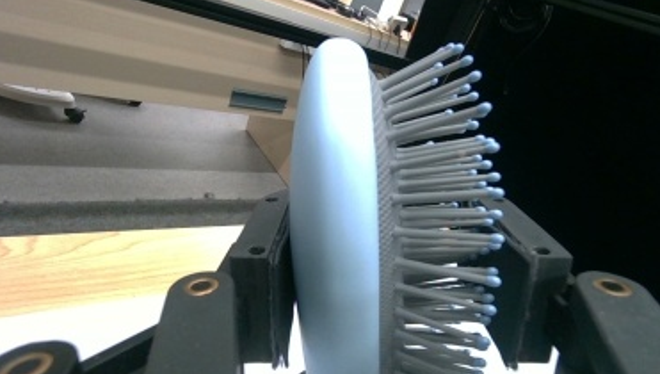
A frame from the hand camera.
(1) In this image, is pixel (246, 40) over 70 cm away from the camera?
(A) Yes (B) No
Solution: (A) Yes
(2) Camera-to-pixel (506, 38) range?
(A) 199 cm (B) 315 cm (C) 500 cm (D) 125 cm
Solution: (D) 125 cm
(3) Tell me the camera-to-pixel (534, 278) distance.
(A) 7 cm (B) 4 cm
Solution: (A) 7 cm
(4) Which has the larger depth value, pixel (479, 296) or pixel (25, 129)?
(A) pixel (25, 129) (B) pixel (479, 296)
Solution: (A) pixel (25, 129)
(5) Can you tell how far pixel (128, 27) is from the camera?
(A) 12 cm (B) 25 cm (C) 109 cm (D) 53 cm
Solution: (C) 109 cm
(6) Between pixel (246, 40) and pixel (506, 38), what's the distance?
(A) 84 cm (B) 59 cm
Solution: (A) 84 cm
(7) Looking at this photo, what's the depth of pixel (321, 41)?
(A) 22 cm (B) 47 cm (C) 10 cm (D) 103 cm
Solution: (D) 103 cm
